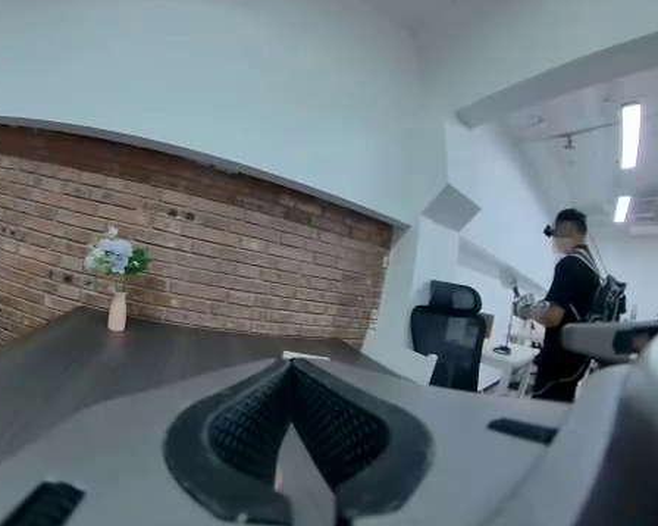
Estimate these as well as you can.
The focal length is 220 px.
Q: How far away from the viewer does pixel (x=407, y=254) sit?
a. 171.9cm
b. 118.7cm
A: b
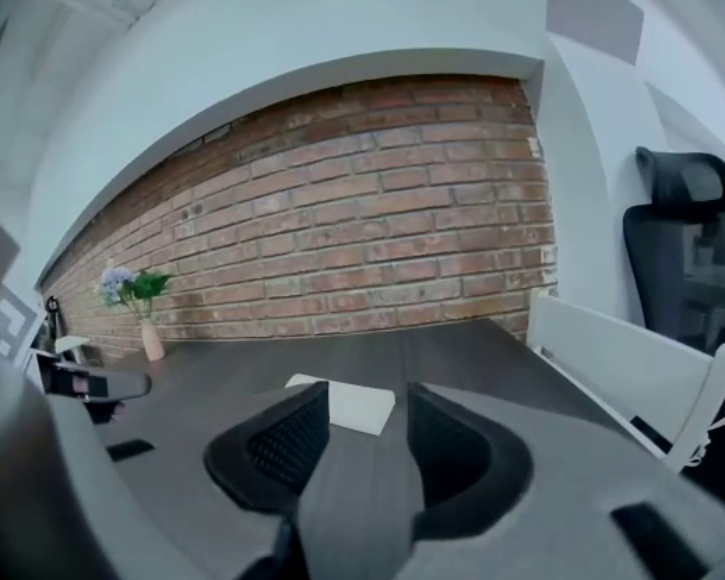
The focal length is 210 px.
Q: How far away from the viewer does pixel (x=375, y=439) sit?
a. 33.7cm
b. 21.6cm
A: b
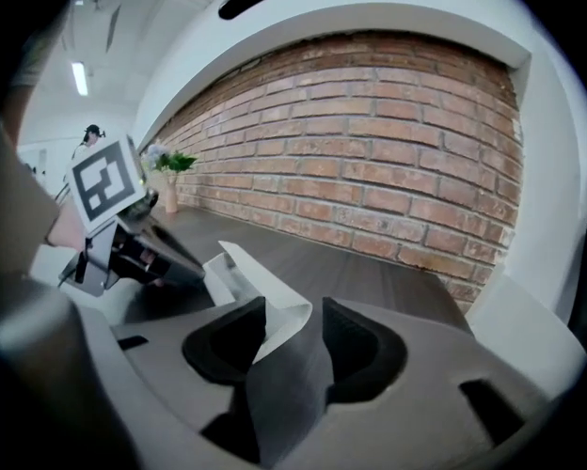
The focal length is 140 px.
Q: How far away from the viewer does pixel (x=203, y=306) sit?
a. 3.9cm
b. 14.9cm
c. 7.7cm
d. 2.0cm
A: b
